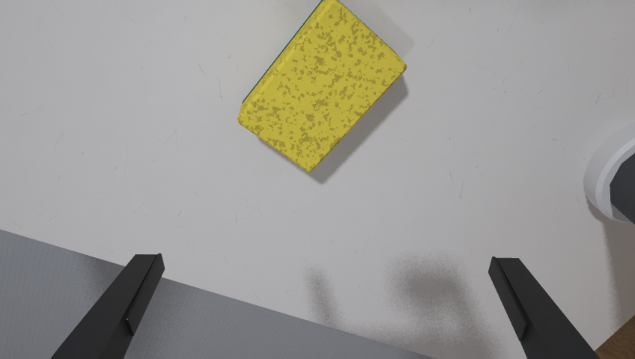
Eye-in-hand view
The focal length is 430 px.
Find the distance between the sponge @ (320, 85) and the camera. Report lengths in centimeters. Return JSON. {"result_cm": 27.7}
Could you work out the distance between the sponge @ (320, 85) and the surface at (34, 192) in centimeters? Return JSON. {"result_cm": 24.6}
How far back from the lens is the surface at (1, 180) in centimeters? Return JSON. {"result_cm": 33.8}
